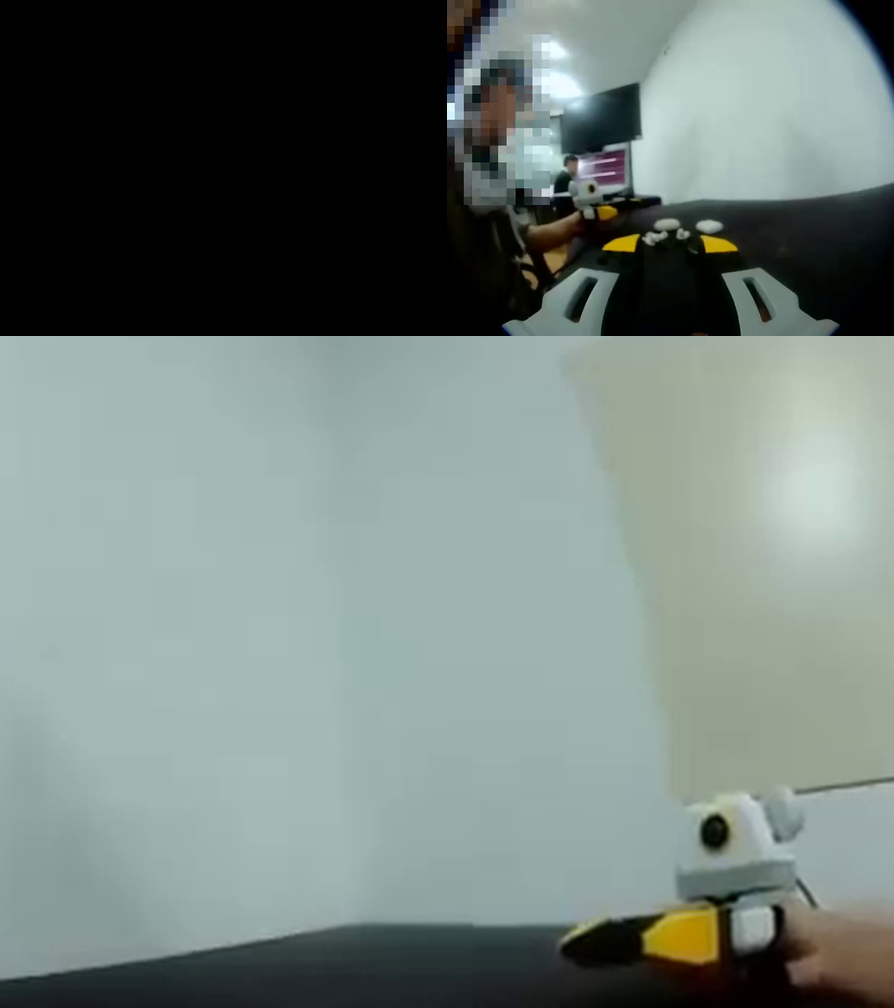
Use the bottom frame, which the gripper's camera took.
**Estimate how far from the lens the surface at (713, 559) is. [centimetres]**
I'd estimate 79.2 centimetres.

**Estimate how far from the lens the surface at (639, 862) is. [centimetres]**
I'd estimate 76.5 centimetres.

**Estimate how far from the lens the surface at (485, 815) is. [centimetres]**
I'd estimate 88.5 centimetres.

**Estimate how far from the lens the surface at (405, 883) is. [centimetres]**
I'd estimate 92.3 centimetres.

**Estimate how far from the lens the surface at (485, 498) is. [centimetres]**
I'd estimate 98.2 centimetres.

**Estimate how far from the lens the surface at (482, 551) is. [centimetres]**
I'd estimate 97.0 centimetres.

